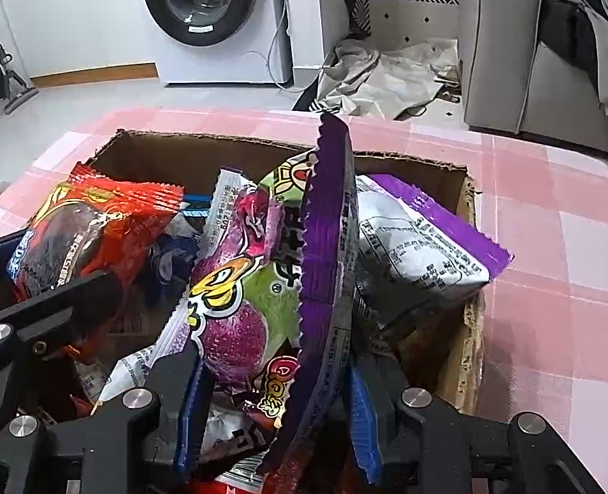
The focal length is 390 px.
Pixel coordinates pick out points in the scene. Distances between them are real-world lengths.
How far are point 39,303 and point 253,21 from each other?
1.68m

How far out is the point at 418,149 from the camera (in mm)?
398

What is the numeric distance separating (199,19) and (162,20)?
8.18 inches

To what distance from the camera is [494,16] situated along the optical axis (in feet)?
3.05

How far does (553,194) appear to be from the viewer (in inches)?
13.36

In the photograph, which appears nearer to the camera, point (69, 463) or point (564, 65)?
point (69, 463)

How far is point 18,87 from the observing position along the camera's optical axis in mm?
2239

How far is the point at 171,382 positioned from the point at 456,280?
0.297ft

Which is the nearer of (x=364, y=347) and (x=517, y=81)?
(x=364, y=347)

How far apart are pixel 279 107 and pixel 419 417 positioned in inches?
65.16

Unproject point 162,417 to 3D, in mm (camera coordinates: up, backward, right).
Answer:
(-37, -74, -29)

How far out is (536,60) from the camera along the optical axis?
0.97 meters

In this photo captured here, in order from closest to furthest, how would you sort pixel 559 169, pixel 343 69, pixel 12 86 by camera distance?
pixel 559 169
pixel 343 69
pixel 12 86

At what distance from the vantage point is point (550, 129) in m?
1.12

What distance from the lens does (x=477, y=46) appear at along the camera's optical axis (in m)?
1.03

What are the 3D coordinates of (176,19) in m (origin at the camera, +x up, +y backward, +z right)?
(1.076, -1.558, -0.589)

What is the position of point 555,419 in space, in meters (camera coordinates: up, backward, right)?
(-0.114, -0.201, 0.167)

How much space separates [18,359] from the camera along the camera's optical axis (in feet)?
0.32

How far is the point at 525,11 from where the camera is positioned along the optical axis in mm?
880

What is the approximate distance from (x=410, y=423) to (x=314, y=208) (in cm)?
5.4

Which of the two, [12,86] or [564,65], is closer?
[564,65]

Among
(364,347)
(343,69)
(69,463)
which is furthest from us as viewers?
(343,69)

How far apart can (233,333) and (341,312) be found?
29 mm
